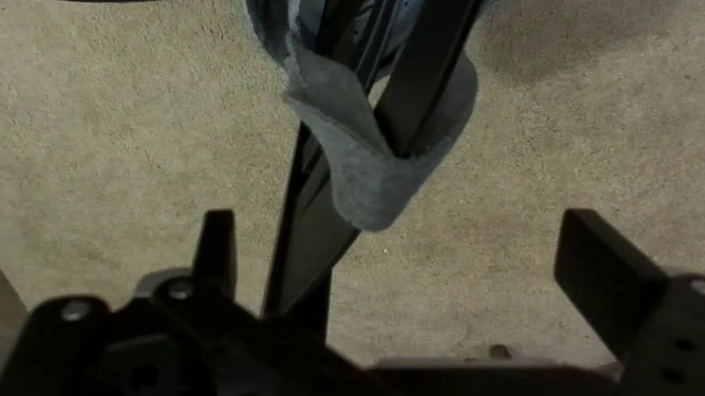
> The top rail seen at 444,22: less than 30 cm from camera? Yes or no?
Yes.
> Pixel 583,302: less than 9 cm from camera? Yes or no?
No.
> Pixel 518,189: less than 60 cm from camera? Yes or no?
No.
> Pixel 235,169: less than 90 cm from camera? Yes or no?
No.
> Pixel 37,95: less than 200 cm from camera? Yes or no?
Yes.
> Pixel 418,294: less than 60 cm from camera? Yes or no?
No.
